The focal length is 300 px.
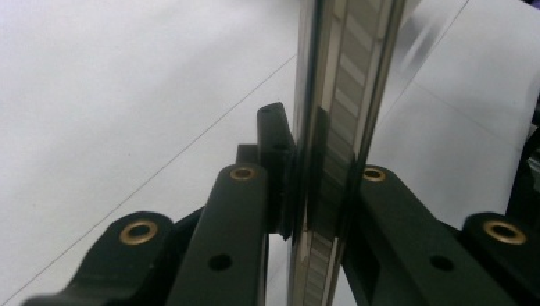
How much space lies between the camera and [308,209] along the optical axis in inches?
2.96

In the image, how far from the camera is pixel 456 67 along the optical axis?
0.294 metres

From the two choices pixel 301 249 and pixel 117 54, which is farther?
pixel 117 54

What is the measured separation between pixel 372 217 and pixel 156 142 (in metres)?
0.164

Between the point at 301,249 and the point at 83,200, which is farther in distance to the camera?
the point at 83,200

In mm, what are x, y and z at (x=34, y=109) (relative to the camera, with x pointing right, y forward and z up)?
(-153, 194, 28)

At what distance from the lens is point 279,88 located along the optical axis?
24.0cm

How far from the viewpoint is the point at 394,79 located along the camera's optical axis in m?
0.269

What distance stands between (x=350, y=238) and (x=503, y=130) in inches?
10.39

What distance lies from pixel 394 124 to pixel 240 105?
0.124 m

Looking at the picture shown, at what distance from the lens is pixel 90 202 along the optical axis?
17.2 centimetres

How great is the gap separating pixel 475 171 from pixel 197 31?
9.96 inches

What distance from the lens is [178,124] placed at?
207 millimetres

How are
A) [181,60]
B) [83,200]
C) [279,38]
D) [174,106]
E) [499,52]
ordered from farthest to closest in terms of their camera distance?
[499,52], [279,38], [181,60], [174,106], [83,200]

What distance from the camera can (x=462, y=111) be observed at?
0.867 ft

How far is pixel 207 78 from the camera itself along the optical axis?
233 mm

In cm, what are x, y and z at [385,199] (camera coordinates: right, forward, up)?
(2.8, 7.2, -1.1)
